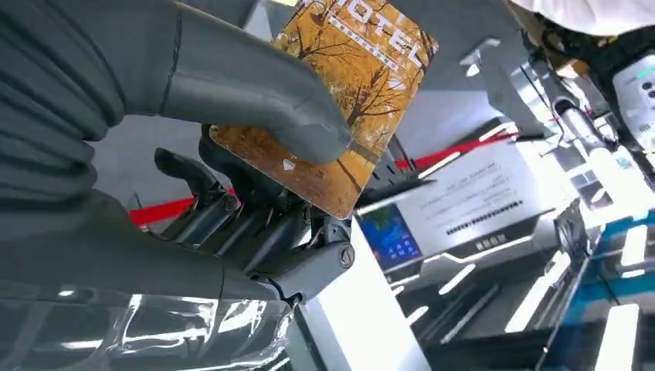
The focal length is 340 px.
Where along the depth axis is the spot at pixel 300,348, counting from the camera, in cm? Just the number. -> 360.6
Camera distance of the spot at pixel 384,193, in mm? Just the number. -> 1219
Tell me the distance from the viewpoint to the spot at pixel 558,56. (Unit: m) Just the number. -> 1.778
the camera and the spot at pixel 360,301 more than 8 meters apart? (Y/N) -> N
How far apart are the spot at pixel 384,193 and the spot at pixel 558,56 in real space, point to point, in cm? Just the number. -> 138.1
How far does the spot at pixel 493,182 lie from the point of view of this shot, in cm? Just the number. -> 683.3
